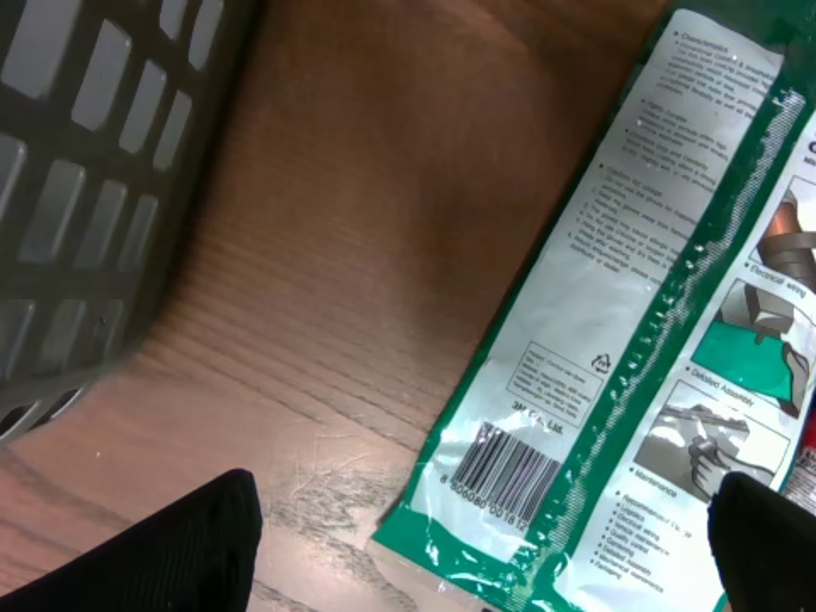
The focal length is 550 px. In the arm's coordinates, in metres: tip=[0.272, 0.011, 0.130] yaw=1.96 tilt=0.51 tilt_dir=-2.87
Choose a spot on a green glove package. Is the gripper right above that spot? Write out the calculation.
Green glove package: pixel (793, 119)
Where the gripper would land: (452, 409)
Gap right in the image: about 0.135 m
Gap up in the image: about 0.120 m
Image right, in the arm's axes = (cos(yaw), sin(yaw)) = (cos(1.96), sin(1.96)) = (-0.379, 0.925)
Image up, in the arm's axes = (-sin(yaw), cos(yaw)) = (-0.925, -0.379)
Move = gap right * image right + gap up * image up = 0.135 * (-0.379, 0.925) + 0.120 * (-0.925, -0.379) = (-0.162, 0.079) m
Goal = tip + move = (0.272, 0.011) + (-0.162, 0.079) = (0.110, 0.090) m
Distance to move = sqrt((-0.162)^2 + 0.079^2) = 0.180 m
Lined up (within 0.02 m)? 0.180 >= 0.02, so no
